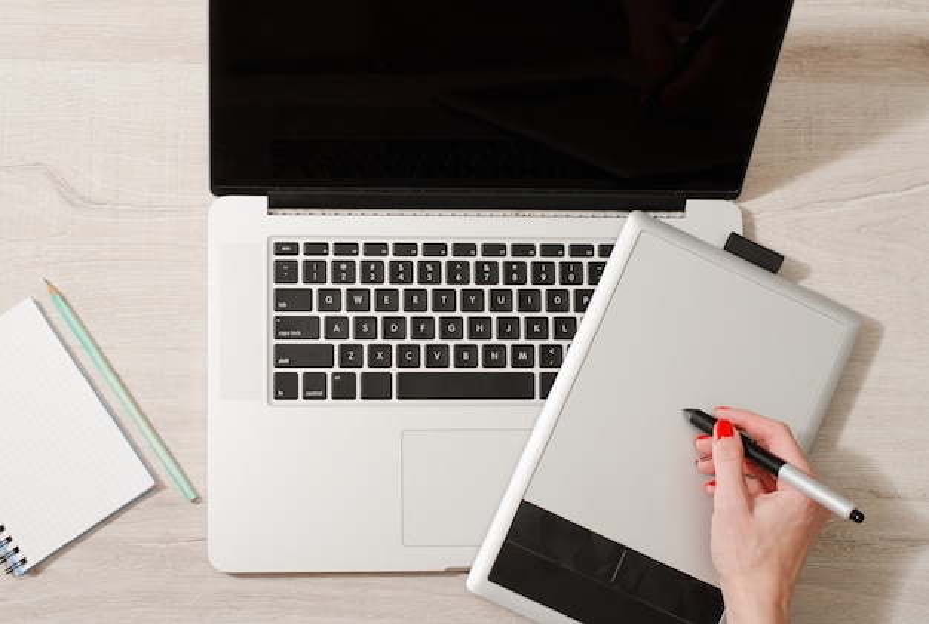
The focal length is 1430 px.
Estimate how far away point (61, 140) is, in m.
0.99
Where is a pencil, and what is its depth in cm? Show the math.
Location: (122, 393)
Endpoints: (45, 280), (193, 500)
Size in pixels = √((193 − 45)² + (500 − 280)²) = 265 px
Actual size ≈ 17.8 cm
Depth = focal length × actual size / size in pixels = 1430 × 17.8 / 265 = 96.1 cm
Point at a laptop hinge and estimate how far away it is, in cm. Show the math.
Location: (474, 200)
Endpoints: (269, 197), (684, 200)
Size in pixels = √((684 − 269)² + (200 − 197)²) = 415 px
Actual size ≈ 28.4 cm
Depth = focal length × actual size / size in pixels = 1430 × 28.4 / 415 = 97.9 cm
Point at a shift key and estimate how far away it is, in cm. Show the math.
Location: (304, 356)
Endpoints: (275, 354), (334, 356)
Size in pixels = √((334 − 275)² + (356 − 354)²) = 59 px
Actual size ≈ 3.9 cm
Depth = focal length × actual size / size in pixels = 1430 × 3.9 / 59 = 94.5 cm
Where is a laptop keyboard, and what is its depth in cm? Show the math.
Location: (425, 316)
Endpoints: (270, 328), (588, 301)
Size in pixels = √((588 − 270)² + (328 − 301)²) = 319 px
Actual size ≈ 21.4 cm
Depth = focal length × actual size / size in pixels = 1430 × 21.4 / 319 = 95.9 cm
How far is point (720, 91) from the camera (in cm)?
92.6
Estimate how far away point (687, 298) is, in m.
0.95
